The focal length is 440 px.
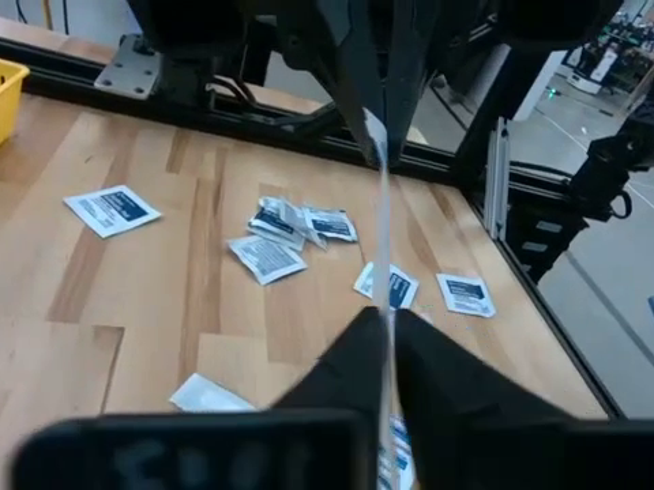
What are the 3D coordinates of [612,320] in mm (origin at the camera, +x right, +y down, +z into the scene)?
(1250, 331, 1852)

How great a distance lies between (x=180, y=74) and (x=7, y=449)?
376 mm

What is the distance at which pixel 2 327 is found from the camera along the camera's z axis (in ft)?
0.822

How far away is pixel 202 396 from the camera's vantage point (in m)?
0.254

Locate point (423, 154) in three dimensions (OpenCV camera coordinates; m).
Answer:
(0.131, -0.123, 0.594)

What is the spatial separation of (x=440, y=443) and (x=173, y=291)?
0.881ft

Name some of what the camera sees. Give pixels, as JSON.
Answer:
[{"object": "packet", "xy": [384, 233]}]

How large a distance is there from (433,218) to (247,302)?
0.885 feet

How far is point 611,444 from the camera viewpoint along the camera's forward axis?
1.34 inches

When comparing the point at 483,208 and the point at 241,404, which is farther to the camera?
the point at 483,208

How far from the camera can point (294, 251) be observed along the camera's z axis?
1.250 feet

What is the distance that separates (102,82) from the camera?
0.456 m

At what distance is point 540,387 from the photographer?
34.3cm

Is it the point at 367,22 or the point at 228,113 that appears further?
the point at 228,113

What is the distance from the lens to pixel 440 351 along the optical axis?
78 millimetres

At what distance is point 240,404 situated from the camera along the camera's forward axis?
25.6cm

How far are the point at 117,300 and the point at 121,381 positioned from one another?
0.061 m

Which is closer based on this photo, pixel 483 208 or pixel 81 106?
pixel 81 106
